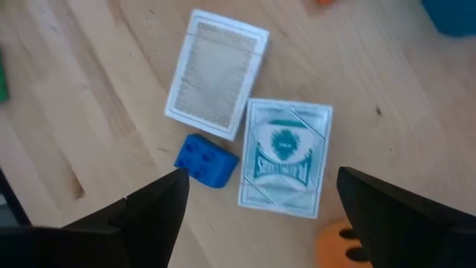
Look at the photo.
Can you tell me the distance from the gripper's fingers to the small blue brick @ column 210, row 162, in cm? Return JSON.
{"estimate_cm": 10.1}
